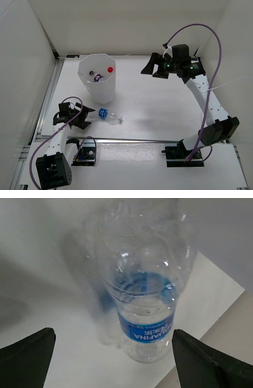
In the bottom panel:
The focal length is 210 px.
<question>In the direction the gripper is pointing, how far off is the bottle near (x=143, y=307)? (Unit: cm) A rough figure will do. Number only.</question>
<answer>4</answer>
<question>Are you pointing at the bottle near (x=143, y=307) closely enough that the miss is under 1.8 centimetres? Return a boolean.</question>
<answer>False</answer>
